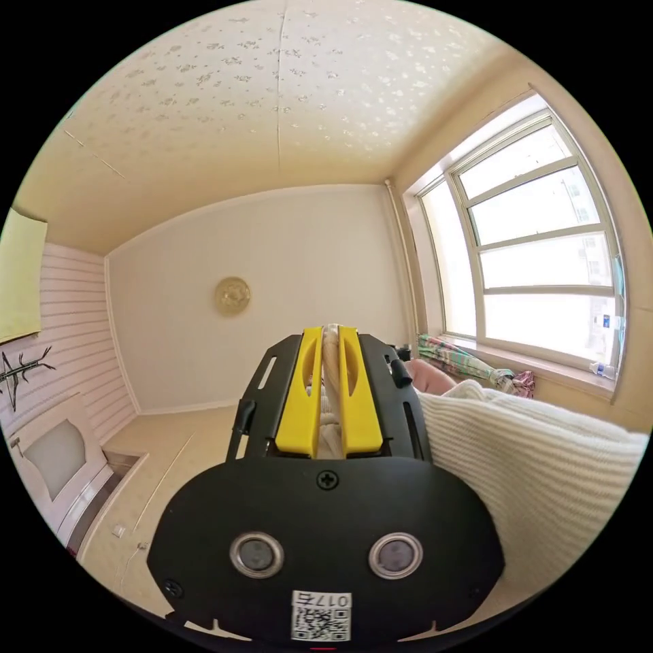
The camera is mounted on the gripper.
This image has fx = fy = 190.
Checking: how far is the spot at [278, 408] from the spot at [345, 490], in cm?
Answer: 4.0 cm or so.
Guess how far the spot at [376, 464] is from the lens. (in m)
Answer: It's 0.048 m away.
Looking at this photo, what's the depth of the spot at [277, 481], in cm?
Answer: The spot at [277, 481] sits about 4.3 cm away.
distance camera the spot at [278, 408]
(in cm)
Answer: Maybe 7.0 cm.
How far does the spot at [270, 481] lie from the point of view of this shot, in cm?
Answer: Maybe 4.3 cm.
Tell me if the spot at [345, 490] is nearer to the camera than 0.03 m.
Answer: no
